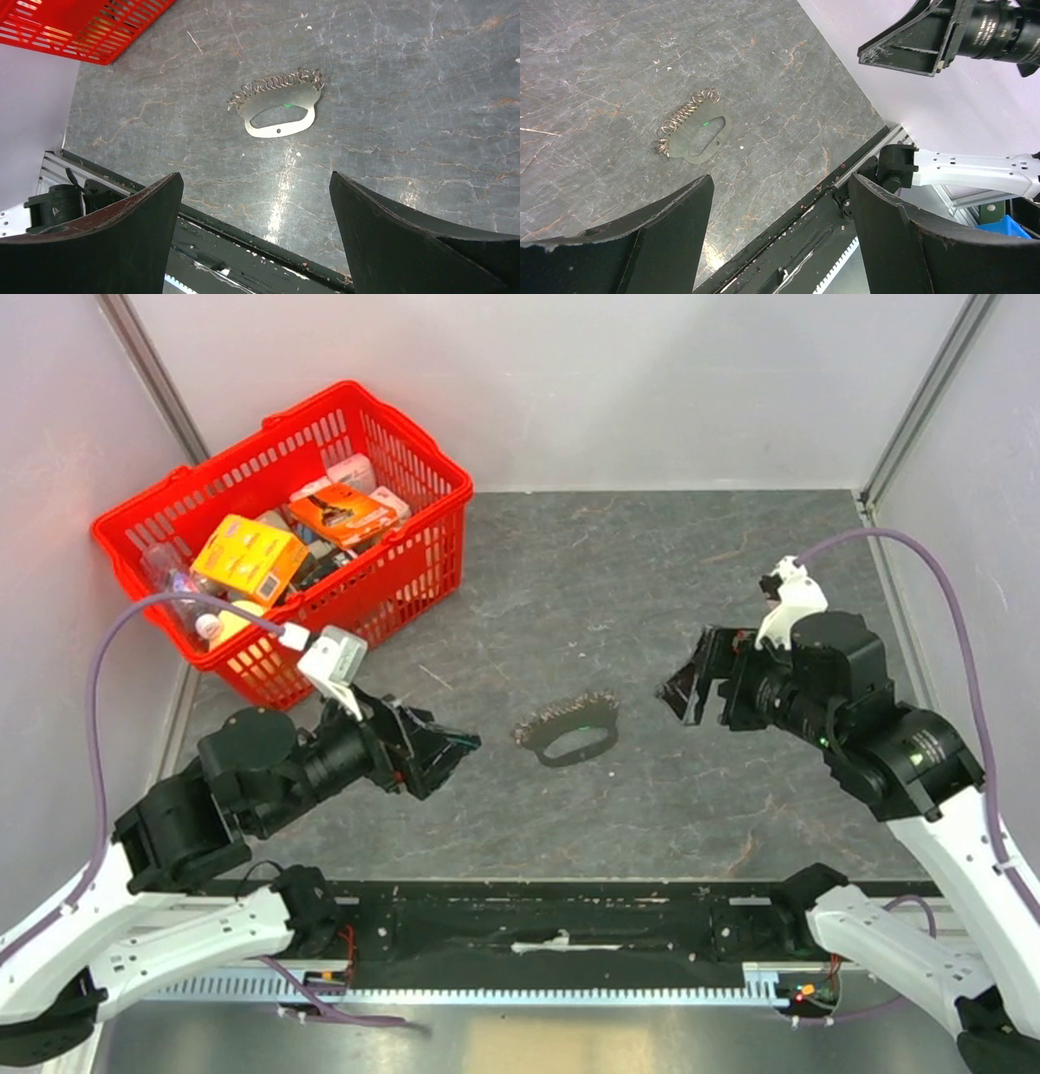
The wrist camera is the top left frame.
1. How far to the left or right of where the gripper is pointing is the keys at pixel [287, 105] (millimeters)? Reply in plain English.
To line the gripper up with the keys at pixel [287, 105], it needs to move 50 mm to the right.
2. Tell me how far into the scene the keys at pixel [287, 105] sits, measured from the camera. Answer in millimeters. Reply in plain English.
In camera coordinates, the keys at pixel [287, 105] has a depth of 428 mm.
